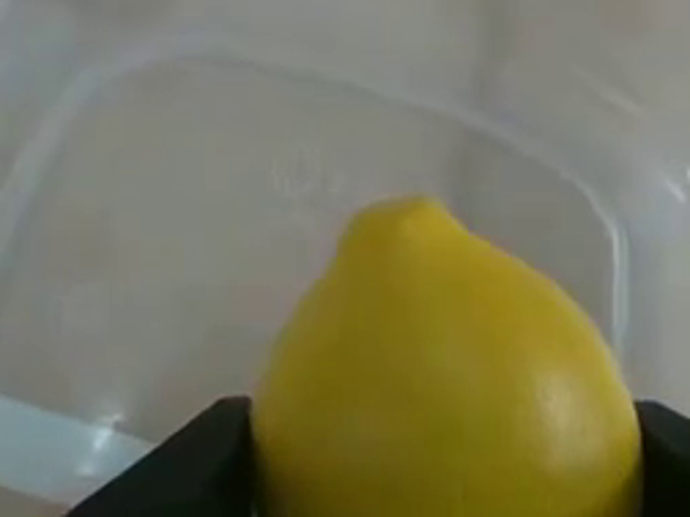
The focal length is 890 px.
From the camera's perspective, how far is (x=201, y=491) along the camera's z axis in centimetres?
8.0

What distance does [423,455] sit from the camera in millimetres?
88

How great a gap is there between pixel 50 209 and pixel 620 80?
0.348 feet

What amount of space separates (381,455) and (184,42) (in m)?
0.094

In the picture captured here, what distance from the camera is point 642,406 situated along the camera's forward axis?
0.328ft

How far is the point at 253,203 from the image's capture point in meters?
0.152

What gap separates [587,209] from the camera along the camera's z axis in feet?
0.534

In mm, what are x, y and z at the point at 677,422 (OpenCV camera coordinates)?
(36, 18, 95)

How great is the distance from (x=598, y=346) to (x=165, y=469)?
4.6 cm

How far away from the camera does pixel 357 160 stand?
15.7 centimetres

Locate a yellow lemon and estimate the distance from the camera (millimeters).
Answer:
(447, 493), 88 millimeters

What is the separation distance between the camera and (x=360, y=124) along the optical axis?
0.158m

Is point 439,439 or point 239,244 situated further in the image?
point 239,244

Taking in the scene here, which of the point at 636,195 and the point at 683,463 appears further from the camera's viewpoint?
the point at 636,195

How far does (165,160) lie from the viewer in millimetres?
152

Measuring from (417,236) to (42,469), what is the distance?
0.250 ft

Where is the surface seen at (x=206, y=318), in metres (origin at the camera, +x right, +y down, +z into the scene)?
(-0.022, 0.010, 0.147)
